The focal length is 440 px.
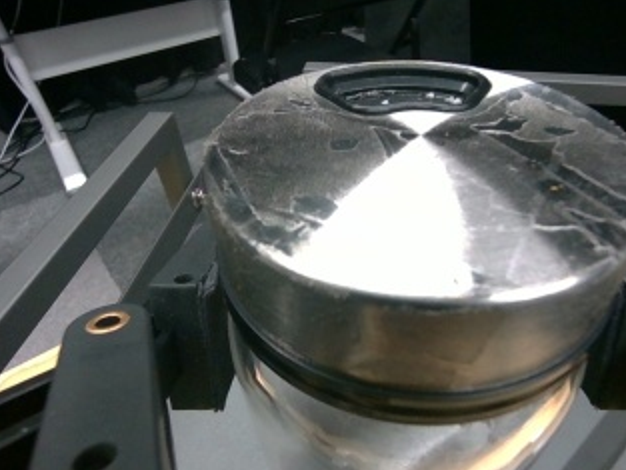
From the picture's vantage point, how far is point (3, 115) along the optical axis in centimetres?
196.3

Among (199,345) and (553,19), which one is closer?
(199,345)

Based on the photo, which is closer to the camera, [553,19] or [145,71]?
[553,19]

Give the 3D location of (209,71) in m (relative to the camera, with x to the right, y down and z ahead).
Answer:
(-0.576, -0.921, 2.496)

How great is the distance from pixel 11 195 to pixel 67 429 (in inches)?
75.86

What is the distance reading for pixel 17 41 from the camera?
1.735 m

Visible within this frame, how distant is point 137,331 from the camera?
2.80 inches

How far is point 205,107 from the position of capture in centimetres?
217.8

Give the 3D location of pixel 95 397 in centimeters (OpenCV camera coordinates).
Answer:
(-2.8, 2.1, 5.9)

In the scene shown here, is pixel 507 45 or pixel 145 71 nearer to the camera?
pixel 507 45

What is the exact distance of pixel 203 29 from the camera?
82.00 inches

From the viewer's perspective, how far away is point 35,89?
1.758m

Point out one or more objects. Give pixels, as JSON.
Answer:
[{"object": "steel-lidded jar", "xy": [427, 243]}]

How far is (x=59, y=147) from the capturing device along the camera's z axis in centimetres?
177.4

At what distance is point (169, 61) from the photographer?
2.353m

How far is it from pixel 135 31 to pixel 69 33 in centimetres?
24.9

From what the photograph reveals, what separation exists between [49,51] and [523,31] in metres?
1.792

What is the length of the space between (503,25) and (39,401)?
3.040 ft
